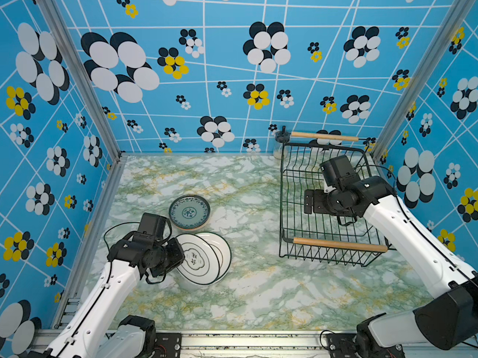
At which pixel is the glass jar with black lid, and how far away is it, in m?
(282, 137), 1.156 m
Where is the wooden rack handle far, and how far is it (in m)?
(319, 136), 1.015 m
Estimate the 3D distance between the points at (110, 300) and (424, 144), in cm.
110.4
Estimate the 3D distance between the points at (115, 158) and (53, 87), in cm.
45.0
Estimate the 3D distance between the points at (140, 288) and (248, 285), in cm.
34.5
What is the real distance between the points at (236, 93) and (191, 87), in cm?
17.1
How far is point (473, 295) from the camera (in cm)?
40.6
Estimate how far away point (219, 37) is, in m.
0.884
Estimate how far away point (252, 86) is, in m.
1.017
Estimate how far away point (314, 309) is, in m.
0.818
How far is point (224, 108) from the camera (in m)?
1.088
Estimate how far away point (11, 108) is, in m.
0.678
